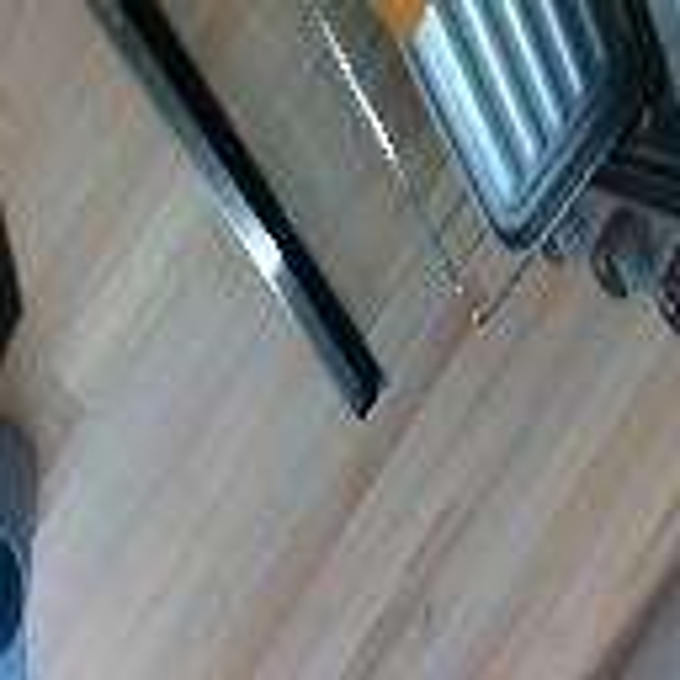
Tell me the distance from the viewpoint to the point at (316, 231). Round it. 48 cm.
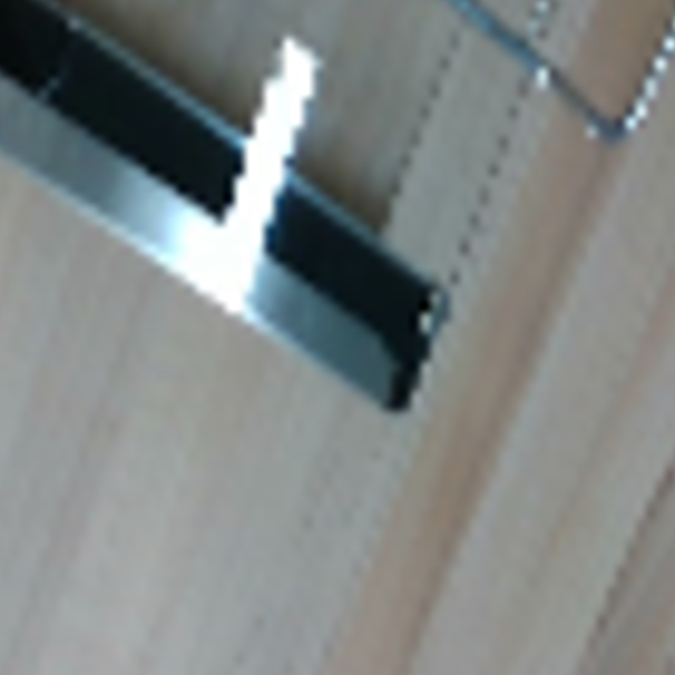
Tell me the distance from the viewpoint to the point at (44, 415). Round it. 39 cm.
